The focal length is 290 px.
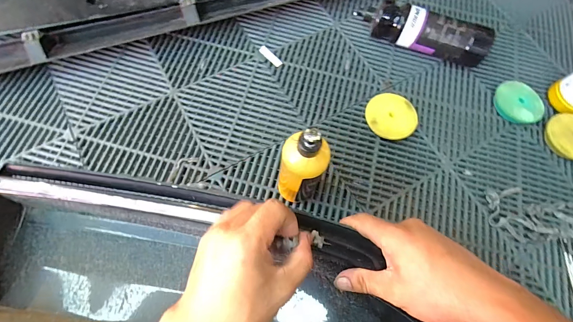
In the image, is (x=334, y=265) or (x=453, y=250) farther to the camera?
(x=334, y=265)

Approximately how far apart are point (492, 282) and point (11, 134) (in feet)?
2.462

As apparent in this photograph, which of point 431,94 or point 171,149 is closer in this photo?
point 171,149

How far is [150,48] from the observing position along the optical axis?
2.030 feet

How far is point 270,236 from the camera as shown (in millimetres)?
224

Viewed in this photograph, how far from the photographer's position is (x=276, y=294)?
0.748 feet

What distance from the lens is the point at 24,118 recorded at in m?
0.544

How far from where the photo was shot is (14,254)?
0.346m

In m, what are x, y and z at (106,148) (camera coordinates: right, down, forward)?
(-0.333, -0.023, 0.536)

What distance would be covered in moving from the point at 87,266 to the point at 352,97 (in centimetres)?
52.9

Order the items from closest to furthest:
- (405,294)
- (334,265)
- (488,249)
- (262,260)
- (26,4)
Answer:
(262,260) → (405,294) → (334,265) → (488,249) → (26,4)

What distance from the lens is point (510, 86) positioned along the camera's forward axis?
0.609 m

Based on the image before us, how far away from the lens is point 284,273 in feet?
0.774

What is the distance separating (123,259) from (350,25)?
0.646 m

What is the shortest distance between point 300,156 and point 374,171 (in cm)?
24.0

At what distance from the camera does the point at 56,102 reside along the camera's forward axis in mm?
560

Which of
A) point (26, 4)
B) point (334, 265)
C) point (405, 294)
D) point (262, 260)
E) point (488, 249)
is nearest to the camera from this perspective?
point (262, 260)

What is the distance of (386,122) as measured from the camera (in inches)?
22.29

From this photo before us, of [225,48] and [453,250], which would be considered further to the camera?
[225,48]

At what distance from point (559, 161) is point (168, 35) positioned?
848 mm

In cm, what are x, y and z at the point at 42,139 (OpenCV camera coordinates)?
(-45.2, -3.9, 53.4)

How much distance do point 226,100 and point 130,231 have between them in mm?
326

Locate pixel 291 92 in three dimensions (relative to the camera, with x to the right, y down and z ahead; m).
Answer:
(0.010, -0.142, 0.609)
